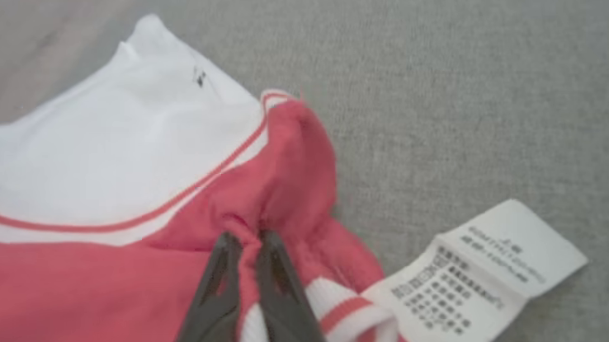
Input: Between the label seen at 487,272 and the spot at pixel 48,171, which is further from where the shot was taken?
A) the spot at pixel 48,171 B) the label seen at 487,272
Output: A
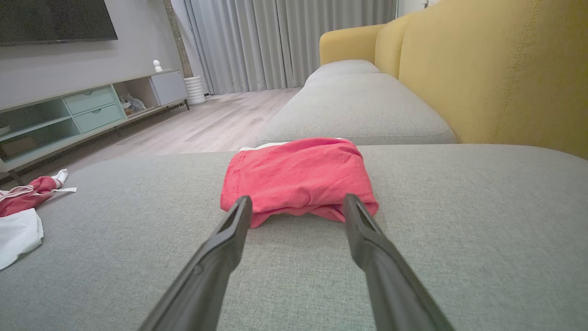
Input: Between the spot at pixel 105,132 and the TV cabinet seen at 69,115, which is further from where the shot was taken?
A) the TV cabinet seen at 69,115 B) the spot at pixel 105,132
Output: B
